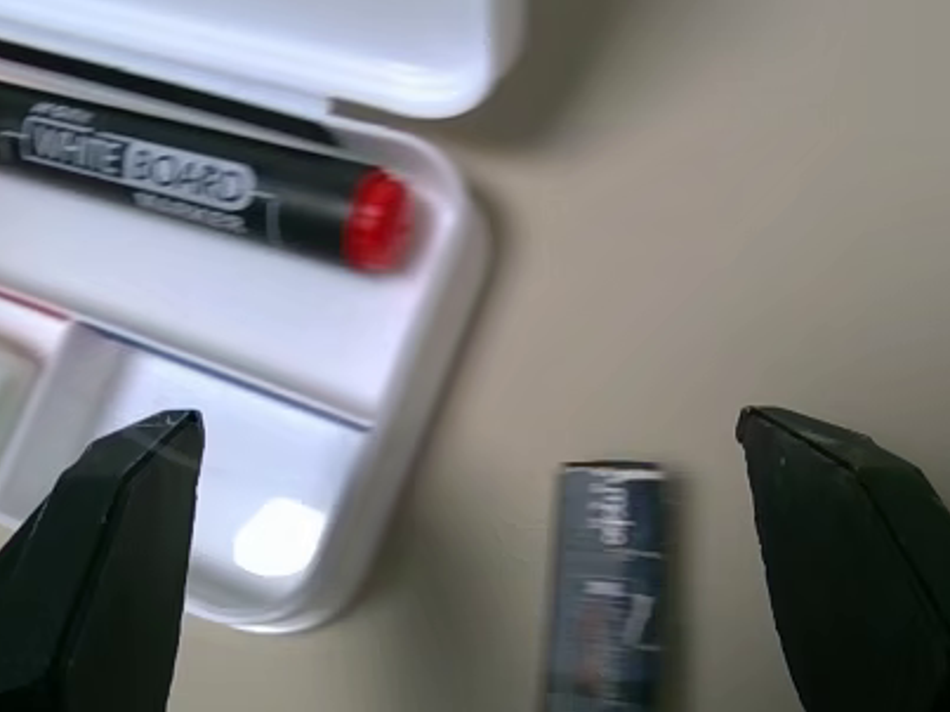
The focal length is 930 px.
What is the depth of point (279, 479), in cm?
15.9
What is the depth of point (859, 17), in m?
0.16
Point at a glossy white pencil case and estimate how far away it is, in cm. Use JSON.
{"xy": [439, 333], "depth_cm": 15.8}
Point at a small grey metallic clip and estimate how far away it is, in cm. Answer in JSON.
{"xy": [611, 607], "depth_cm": 13.4}
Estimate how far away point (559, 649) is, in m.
0.14
